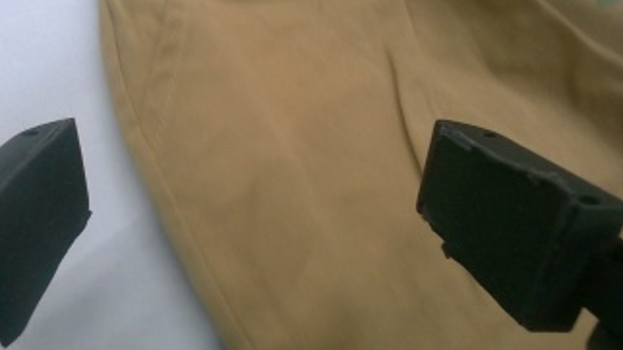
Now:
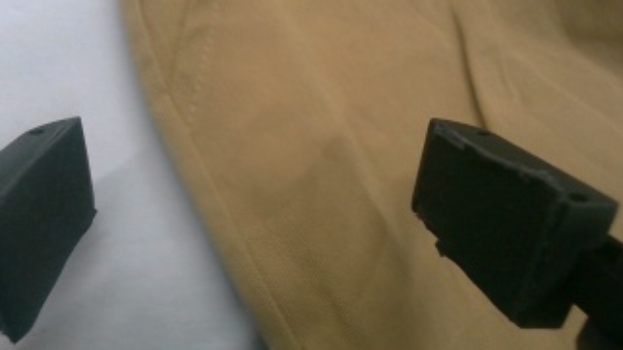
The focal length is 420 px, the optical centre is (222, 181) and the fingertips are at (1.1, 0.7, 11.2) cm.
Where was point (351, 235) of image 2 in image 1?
[288, 240]
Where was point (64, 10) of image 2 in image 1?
[59, 61]
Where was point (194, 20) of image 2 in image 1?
[160, 66]
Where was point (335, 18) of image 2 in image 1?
[289, 60]
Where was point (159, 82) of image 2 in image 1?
[131, 116]
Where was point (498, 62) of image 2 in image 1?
[426, 93]
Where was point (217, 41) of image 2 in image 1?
[179, 83]
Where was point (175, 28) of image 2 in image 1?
[144, 71]
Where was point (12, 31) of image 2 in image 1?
[17, 80]
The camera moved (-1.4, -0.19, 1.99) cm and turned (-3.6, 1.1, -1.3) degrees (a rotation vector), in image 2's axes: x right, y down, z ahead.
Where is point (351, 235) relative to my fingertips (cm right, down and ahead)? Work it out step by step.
Match in image 1: (288, 240)
Lens distortion: small
Corrected for the turn = (288, 240) rotated by (3.6, -1.1, 1.3) degrees = (278, 215)
Disparity in x = 278 - 351 = -73 px
Pixels from centre = 278 - 222 = 56 px
Depth = (focal length * move right - pixels from centre * move ahead) / disparity = (420 * (-1.4) - 56 * 1.99) / (-73) = (-588 - 111.44) / (-73) = -699.44 / (-73) = 9.6 cm
Right of the camera = (x - centre x) * depth / focal length = (351 - 222) * 9.6 / 420 = 2.9 cm
Down from the camera = (y - centre y) * depth / focal length = (235 - 181) * 9.6 / 420 = 1.2 cm
From the fingertips = (right, down, depth) - fingertips = (2.9, 1.2, 9.6) - (1.1, 0.7, 11.2) = (1.8, 0.5, -1.6) cm
Between the fingers? yes
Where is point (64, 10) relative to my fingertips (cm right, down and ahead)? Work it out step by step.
Match in image 1: (59, 61)
Lens distortion: small
Corrected for the turn = (59, 61) rotated by (3.6, -1.1, 1.3) degrees = (49, 27)
Disparity in y = 27 - 10 = 17 px
Pixels from centre = 27 - 181 = -154 px
Depth = (focal length * move down - pixels from centre * move ahead) / disparity = (420 * (-0.19) - (-154) * 1.99) / 17 = (-79.8 - (-306.46)) / 17 = 226.66 / 17 = 13.3 cm
Right of the camera = (x - centre x) * depth / focal length = (64 - 222) * 13.3 / 420 = -5.0 cm
Down from the camera = (y - centre y) * depth / focal length = (10 - 181) * 13.3 / 420 = -5.4 cm
From the fingertips = (right, down, depth) - fingertips = (-5.0, -5.4, 13.3) - (1.1, 0.7, 11.2) = (-6.1, -6.1, 2.1) cm
Between the fingers? no
